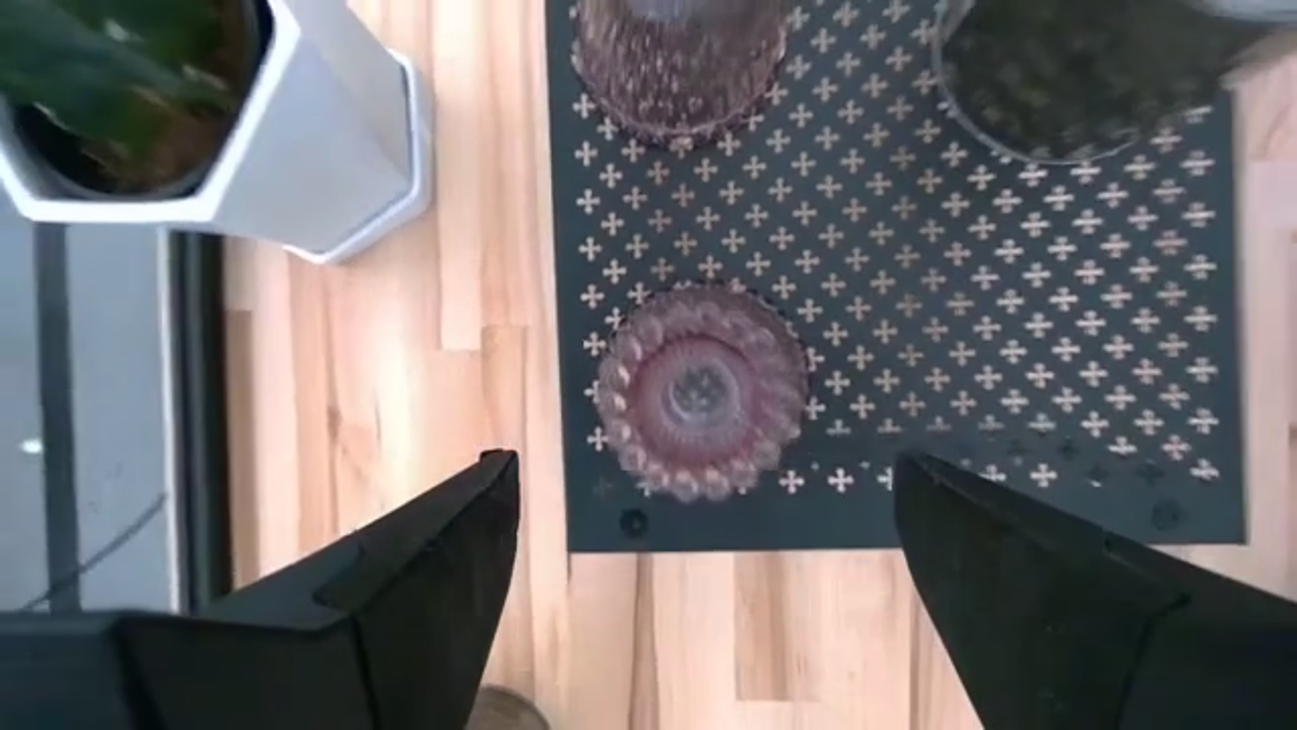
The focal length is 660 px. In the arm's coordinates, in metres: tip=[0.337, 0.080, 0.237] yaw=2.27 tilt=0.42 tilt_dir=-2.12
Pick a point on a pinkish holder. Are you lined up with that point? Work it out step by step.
Pinkish holder: pixel (700, 392)
Where the gripper would land: (721, 470)
Gap right in the picture ≈ -0.004 m
Gap up in the picture ≈ 0.016 m
Picture right, in the arm's axes = (cos(yaw), sin(yaw)) = (cos(2.27), sin(2.27)) = (-0.644, 0.765)
Picture up, in the arm's axes = (-sin(yaw), cos(yaw)) = (-0.765, -0.644)
Move = gap right × picture right + gap up × picture up = -0.004 × (-0.644, 0.765) + 0.016 × (-0.765, -0.644) = (-0.010, -0.013) m
New position = tip + move = (0.337, 0.080) + (-0.010, -0.013) = (0.327, 0.067) m
Length of the move = √((-0.010)² + (-0.013)²) = 0.016 m
Lined up (within 0.02 m)? 0.016 < 0.02, so yes
